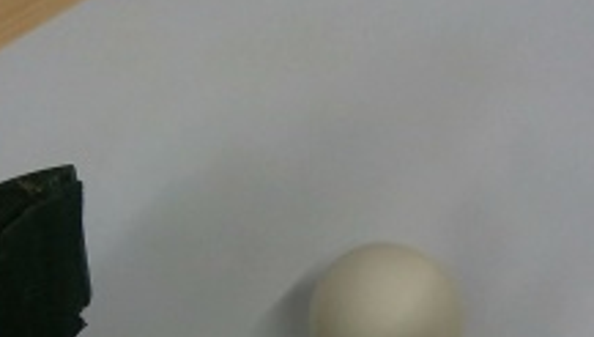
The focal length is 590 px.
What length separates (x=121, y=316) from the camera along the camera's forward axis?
0.175 m

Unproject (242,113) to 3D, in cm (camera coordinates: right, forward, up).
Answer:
(-2.0, 21.7, 2.0)

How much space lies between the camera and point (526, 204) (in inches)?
7.75

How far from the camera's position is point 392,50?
0.769 ft

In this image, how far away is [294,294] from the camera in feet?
0.589

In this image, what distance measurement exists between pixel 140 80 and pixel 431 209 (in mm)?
117

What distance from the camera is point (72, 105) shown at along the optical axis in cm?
21.8

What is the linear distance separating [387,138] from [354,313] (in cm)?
8.6

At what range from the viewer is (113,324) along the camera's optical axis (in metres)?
0.174

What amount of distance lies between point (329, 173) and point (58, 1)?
165 millimetres

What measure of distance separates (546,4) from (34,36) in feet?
0.696

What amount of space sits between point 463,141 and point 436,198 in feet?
0.089

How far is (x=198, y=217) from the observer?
19.3 centimetres

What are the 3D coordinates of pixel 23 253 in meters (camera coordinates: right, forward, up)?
(-0.034, 0.074, -0.010)

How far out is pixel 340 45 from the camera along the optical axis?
236mm

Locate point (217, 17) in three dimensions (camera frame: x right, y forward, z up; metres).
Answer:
(-0.032, 0.244, 0.062)

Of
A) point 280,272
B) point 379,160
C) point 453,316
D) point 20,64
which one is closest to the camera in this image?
point 453,316

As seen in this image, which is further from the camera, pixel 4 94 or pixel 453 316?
pixel 4 94

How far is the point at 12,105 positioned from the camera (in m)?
0.218

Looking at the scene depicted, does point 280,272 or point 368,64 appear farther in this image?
point 368,64

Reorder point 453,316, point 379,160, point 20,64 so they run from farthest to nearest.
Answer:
point 20,64 → point 379,160 → point 453,316

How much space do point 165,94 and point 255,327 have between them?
9.5cm

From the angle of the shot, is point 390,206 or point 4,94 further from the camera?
point 4,94
